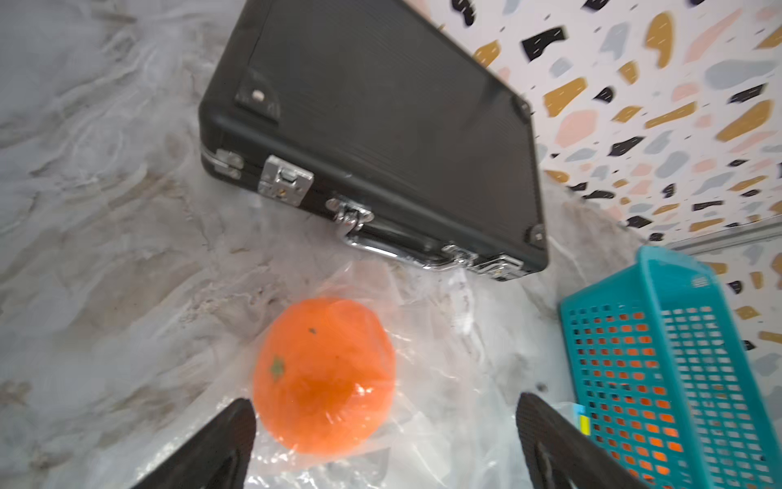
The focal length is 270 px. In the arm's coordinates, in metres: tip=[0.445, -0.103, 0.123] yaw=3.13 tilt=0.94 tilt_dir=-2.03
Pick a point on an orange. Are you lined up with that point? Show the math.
Orange: at (324, 379)
Where the gripper would land if lowered straight down: (342, 397)
Error right in the image ≈ -0.009 m
Error up in the image ≈ 0.008 m
Image right, in the arm's axes = (cos(yaw), sin(yaw)) = (cos(3.13), sin(3.13)) = (-1.000, 0.012)
Image up, in the arm's axes = (-sin(yaw), cos(yaw)) = (-0.012, -1.000)
Move = error right × image right + error up × image up = -0.009 × (-1.000, 0.012) + 0.008 × (-0.012, -1.000) = (0.009, -0.008) m
New position = tip + move = (0.445, -0.103) + (0.009, -0.008) = (0.454, -0.111) m
Distance to move = √(0.009² + (-0.008)²) = 0.012 m
Lined up (within 0.02 m)? 0.012 < 0.02, so yes
